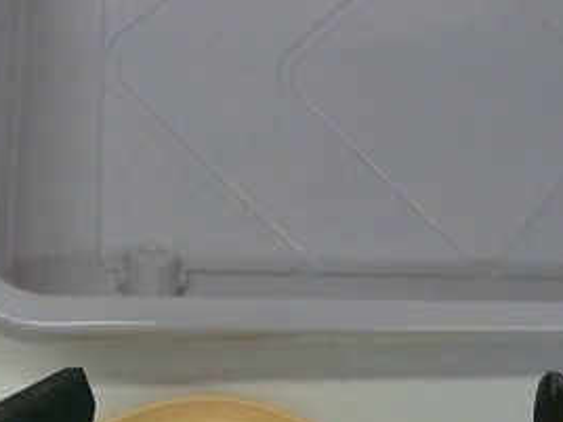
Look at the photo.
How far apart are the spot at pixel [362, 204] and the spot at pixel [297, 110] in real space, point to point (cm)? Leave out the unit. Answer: 7.3
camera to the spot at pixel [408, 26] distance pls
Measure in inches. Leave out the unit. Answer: 22.5
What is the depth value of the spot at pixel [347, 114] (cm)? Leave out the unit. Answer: 53.3
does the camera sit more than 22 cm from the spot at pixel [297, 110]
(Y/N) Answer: Y
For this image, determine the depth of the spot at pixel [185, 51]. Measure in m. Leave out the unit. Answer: 0.529
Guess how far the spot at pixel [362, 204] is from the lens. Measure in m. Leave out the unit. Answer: 0.509
